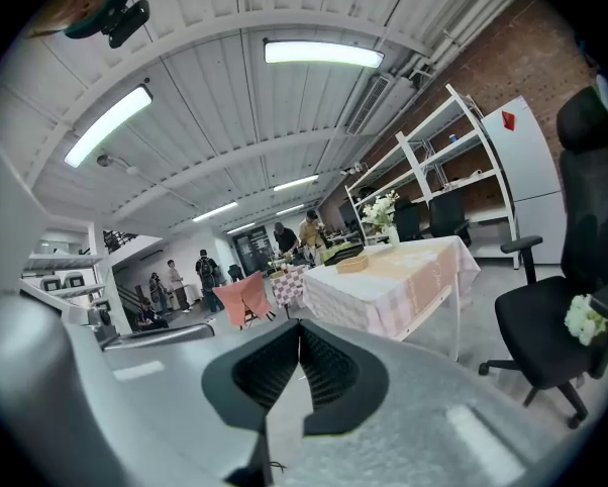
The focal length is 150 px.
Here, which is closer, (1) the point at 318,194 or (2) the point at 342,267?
(2) the point at 342,267

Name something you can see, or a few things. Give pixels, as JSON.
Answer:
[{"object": "container", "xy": [353, 263]}]

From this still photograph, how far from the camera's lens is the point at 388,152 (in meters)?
2.603

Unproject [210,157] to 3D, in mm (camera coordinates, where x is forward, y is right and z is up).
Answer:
(2133, -1575, 1470)

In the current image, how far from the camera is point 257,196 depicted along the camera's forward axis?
4.336 m

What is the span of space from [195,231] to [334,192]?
17.355 ft

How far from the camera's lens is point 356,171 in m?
3.067

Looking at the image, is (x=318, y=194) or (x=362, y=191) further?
(x=318, y=194)

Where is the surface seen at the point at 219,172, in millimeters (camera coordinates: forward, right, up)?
(2628, -1665, 1418)

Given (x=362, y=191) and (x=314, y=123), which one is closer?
(x=314, y=123)

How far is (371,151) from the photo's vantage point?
3.037 meters

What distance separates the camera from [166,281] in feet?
13.929

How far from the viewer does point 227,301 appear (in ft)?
5.584

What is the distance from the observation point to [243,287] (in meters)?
1.668

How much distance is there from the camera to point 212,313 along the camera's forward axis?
3.415 metres

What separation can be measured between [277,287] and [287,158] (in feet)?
8.924

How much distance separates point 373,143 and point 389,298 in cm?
359.6

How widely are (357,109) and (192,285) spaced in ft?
21.729
